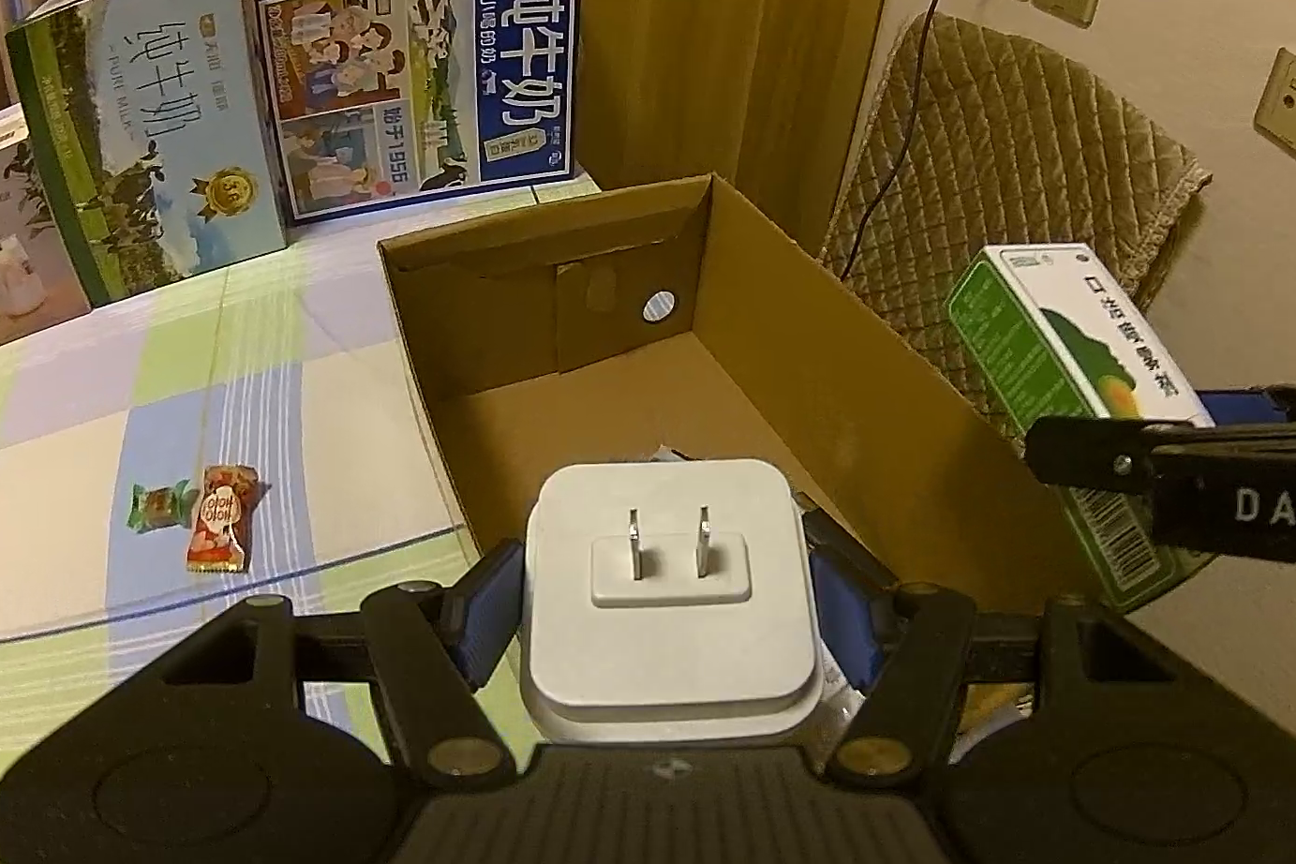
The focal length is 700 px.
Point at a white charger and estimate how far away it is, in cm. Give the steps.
Position in the image: (670, 622)
Opposite edges: (524, 605), (812, 598)
Apparent size = sqrt((812 - 524)^2 + (605 - 598)^2) = 288 px
Actual size: about 5.2 cm
Distance = focal length * actual size / apparent size = 700 * 5.2 / 288 = 12.6 cm
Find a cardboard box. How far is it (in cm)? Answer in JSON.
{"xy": [540, 364], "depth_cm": 45.0}
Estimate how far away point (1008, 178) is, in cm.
67.0
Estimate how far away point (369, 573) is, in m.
0.34
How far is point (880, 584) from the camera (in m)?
0.11
